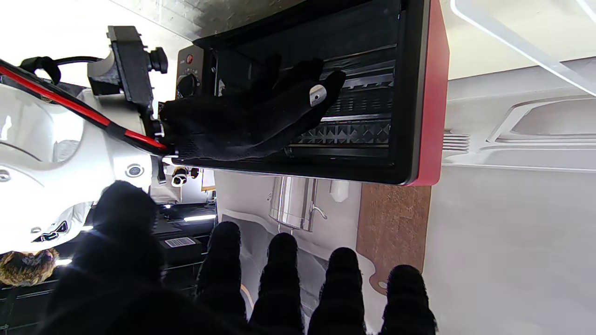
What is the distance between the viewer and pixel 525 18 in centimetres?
27.4

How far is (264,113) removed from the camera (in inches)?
7.37

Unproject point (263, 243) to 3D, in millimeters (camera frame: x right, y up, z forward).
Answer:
(-79, -253, 908)

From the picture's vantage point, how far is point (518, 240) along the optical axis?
1.313ft

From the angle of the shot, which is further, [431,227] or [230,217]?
[230,217]

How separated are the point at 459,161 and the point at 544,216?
0.460ft

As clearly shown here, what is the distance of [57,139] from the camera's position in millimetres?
152

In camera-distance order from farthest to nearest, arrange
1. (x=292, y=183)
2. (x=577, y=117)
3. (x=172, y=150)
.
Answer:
(x=292, y=183), (x=577, y=117), (x=172, y=150)

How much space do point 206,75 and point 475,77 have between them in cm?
44.9

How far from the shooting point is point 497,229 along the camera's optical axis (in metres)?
0.418

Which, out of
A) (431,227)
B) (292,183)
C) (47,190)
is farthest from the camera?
(292,183)

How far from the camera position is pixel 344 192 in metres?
0.630

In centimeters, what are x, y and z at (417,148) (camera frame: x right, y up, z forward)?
(9.4, 1.7, 18.1)

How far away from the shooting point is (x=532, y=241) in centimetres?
38.9

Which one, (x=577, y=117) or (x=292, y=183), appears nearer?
(x=577, y=117)

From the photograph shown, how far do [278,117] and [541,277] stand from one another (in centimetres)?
48.4

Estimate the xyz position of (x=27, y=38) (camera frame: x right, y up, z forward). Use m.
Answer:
(-0.446, 0.232, 0.428)

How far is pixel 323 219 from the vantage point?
2.220 ft

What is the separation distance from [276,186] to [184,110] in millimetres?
645

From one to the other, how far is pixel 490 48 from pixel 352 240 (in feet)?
1.448

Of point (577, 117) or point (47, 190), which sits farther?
point (577, 117)

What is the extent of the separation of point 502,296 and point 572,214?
163 mm

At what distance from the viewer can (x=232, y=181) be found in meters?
1.088
